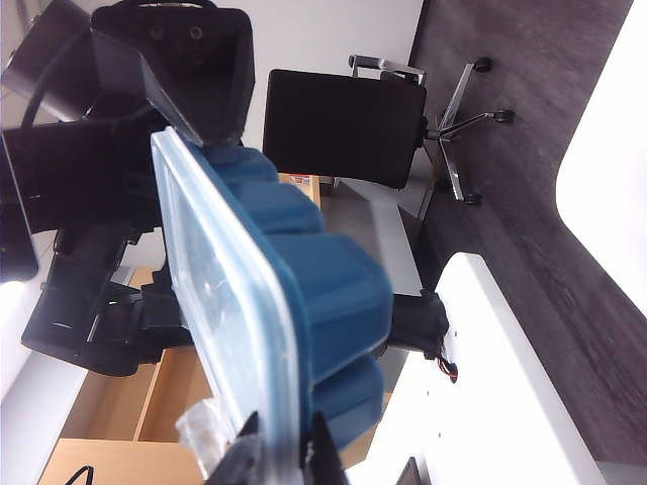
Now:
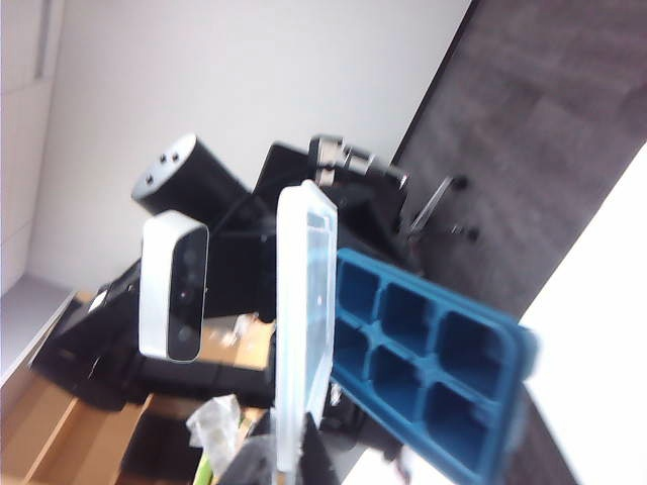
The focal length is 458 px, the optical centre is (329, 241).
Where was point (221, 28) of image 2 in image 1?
out of view
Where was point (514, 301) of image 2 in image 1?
hidden
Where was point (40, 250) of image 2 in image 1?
hidden
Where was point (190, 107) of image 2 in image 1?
hidden
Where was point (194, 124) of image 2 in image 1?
hidden
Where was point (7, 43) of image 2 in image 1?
out of view
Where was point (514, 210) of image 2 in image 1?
[547, 77]
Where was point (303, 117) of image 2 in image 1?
[303, 38]
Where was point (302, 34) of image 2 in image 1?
out of view
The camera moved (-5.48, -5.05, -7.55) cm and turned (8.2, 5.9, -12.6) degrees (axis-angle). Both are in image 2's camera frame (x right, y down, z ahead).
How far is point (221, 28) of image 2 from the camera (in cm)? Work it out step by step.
Same point in image 1: out of view, so can't triangulate
Estimated depth ≈ 278.9 cm
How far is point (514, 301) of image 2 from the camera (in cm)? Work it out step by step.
Same point in image 1: hidden, so can't triangulate
Estimated depth ≈ 163.5 cm
